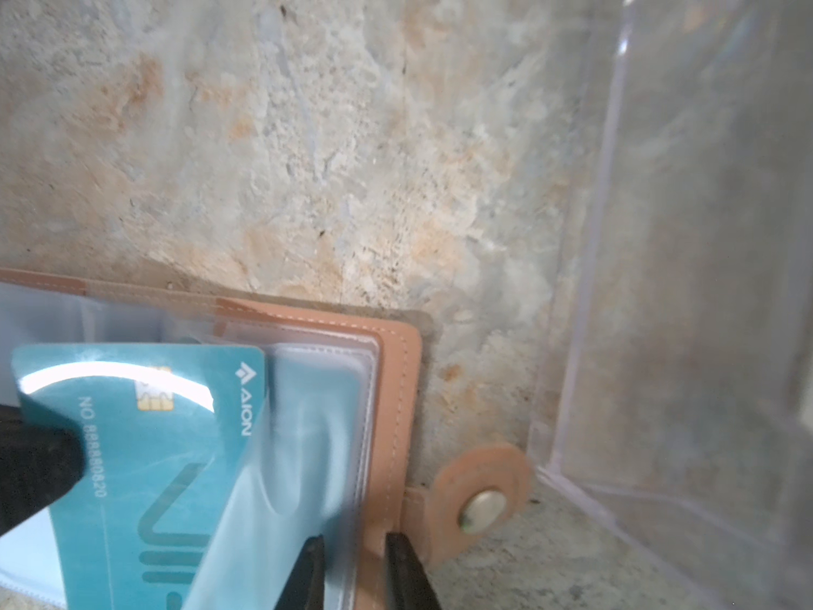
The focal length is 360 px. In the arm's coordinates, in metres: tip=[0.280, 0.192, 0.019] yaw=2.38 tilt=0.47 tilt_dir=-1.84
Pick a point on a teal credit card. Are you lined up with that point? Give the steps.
Teal credit card: at (162, 406)
Spot straight below the gripper: (365, 537)
Gap right in the picture ≈ -0.049 m
Gap up in the picture ≈ 0.034 m
Picture right, in the arm's axes = (cos(yaw), sin(yaw)) = (cos(2.38), sin(2.38)) = (-0.724, 0.690)
Picture up, in the arm's axes = (-sin(yaw), cos(yaw)) = (-0.690, -0.724)
Move = gap right × picture right + gap up × picture up = -0.049 × (-0.724, 0.690) + 0.034 × (-0.690, -0.724) = (0.012, -0.058) m
New position = tip + move = (0.280, 0.192) + (0.012, -0.058) = (0.292, 0.134) m
Length of the move = √(0.012² + (-0.058)²) = 0.059 m
Lined up (within 0.02 m)? 0.059 ≥ 0.02, so no
